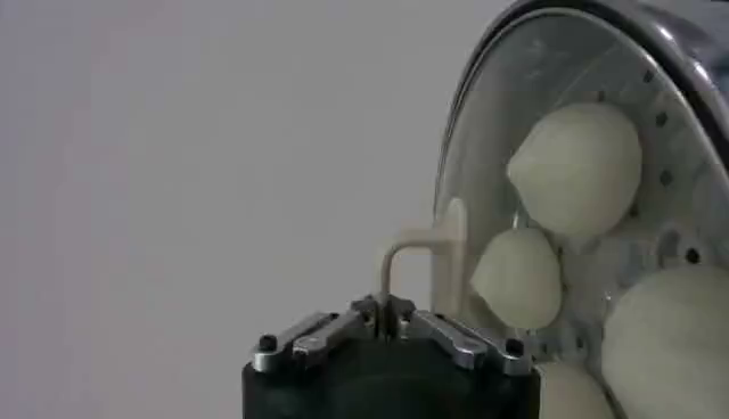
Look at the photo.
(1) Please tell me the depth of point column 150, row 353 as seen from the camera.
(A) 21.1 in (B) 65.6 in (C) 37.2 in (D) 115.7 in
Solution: A
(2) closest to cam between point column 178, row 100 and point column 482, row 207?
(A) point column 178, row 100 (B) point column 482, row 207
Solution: B
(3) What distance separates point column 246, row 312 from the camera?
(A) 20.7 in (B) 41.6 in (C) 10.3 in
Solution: A
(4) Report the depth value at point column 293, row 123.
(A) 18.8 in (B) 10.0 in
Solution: A
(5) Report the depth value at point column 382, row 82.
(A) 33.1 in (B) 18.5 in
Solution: B
